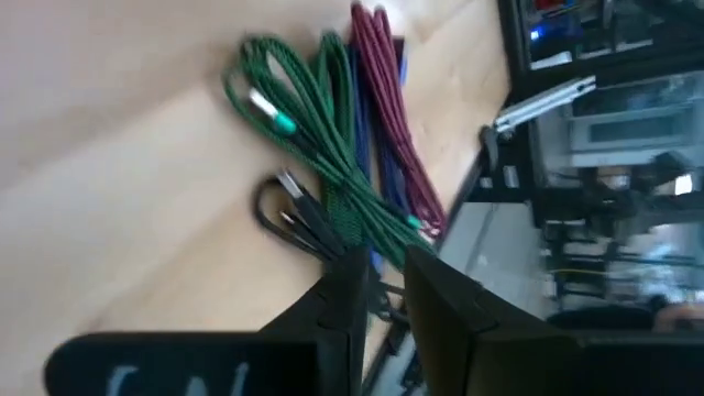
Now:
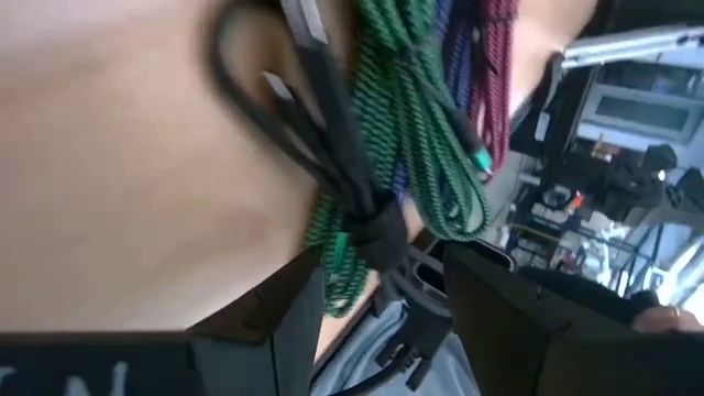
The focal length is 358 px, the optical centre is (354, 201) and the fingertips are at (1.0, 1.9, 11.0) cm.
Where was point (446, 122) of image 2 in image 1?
[382, 209]
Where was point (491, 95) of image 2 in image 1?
[415, 182]
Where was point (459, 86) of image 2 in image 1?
[395, 183]
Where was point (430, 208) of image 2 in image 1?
[393, 261]
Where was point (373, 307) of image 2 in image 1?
[389, 347]
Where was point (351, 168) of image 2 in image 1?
[336, 247]
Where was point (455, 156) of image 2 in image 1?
[394, 225]
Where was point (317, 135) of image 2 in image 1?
[313, 235]
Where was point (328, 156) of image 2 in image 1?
[322, 244]
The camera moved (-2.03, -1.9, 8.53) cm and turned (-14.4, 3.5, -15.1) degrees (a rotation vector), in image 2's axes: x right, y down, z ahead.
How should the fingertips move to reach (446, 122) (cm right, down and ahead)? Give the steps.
Same point in image 1: (382, 209)
Lens distortion: small
Corrected for the turn = (382, 209) rotated by (14.4, -3.5, 15.1) degrees = (370, 123)
Parallax in x = 370 - 446 = -76 px
Pixels from centre = 370 - 354 = 16 px
Depth = (focal length * move right - pixels from centre * move ahead) / parallax = (358 * (-2.03) - 16 * 8.53) / (-76) = (-726.74 - 136.48) / (-76) = -863.22 / (-76) = 11.4 cm
Right of the camera = (x - centre x) * depth / focal length = (446 - 354) * 11.4 / 358 = 2.9 cm
Down from the camera = (y - centre y) * depth / focal length = (122 - 201) * 11.4 / 358 = -2.5 cm
Offset = (right, down, depth) - fingertips = (2.9, -2.5, 11.4) - (1.0, 1.9, 11.0) = (1.9, -4.4, 0.4) cm
Would the fingertips close on that exact spot? no
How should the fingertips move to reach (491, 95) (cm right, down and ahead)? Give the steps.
Same point in image 1: (415, 182)
Lens distortion: small
Corrected for the turn = (415, 182) rotated by (14.4, -3.5, 15.1) degrees = (410, 105)
Parallax in x = 410 - 491 = -81 px
Pixels from centre = 410 - 354 = 56 px
Depth = (focal length * move right - pixels from centre * move ahead) / parallax = (358 * (-2.03) - 56 * 8.53) / (-81) = (-726.74 - 477.68) / (-81) = -1204.42 / (-81) = 14.9 cm
Right of the camera = (x - centre x) * depth / focal length = (491 - 354) * 14.9 / 358 = 5.7 cm
Down from the camera = (y - centre y) * depth / focal length = (95 - 201) * 14.9 / 358 = -4.4 cm
Offset = (right, down, depth) - fingertips = (5.7, -4.4, 14.9) - (1.0, 1.9, 11.0) = (4.7, -6.3, 3.9) cm
Would the fingertips close on that exact spot? no
